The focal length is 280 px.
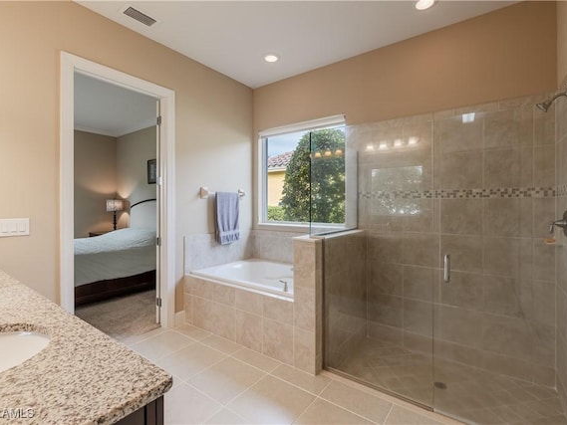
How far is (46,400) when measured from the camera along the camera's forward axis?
21.2 inches

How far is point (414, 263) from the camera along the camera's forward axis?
8.32ft

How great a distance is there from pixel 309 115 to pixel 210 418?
9.50 ft

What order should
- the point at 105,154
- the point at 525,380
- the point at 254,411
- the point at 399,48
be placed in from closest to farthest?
the point at 254,411, the point at 525,380, the point at 399,48, the point at 105,154

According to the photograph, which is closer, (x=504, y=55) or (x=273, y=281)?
(x=504, y=55)

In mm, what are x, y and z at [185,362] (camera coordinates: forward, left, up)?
(2196, 767, -1182)

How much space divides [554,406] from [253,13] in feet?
11.4

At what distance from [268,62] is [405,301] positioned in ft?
9.19

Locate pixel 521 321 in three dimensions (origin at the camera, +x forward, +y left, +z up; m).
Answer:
(2.12, -1.82, -0.83)

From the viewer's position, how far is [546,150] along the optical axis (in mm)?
2027

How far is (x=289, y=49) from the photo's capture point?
277 centimetres

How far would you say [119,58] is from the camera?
240cm

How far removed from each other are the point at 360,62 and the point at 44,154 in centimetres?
287

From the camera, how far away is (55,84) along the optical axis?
80.5 inches

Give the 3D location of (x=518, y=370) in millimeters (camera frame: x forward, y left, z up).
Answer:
(2069, -1748, -1176)

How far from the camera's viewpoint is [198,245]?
3.05 m

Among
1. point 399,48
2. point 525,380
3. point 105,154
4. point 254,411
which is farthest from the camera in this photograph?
point 105,154

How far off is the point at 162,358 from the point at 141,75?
2.47 metres

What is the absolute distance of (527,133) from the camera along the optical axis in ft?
6.82

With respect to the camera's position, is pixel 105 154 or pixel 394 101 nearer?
pixel 394 101

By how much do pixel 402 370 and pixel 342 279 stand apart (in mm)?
800

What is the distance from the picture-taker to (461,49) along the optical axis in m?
2.35

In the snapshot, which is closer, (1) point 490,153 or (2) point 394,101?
(1) point 490,153
